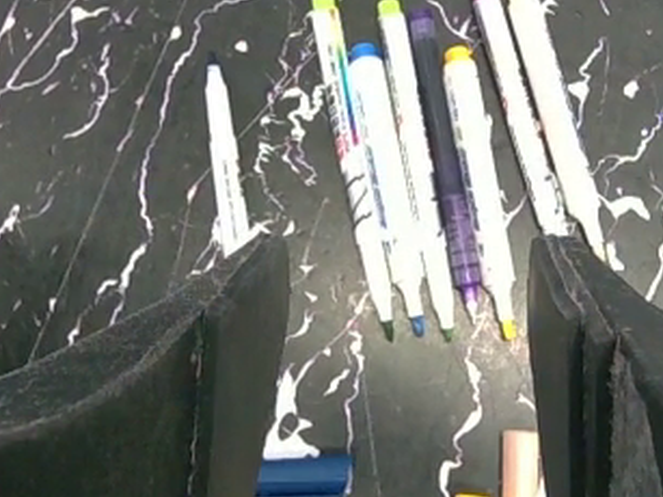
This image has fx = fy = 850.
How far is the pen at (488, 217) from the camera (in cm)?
31.9
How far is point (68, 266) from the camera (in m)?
0.311
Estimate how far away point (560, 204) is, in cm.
31.8
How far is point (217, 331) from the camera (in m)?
0.098
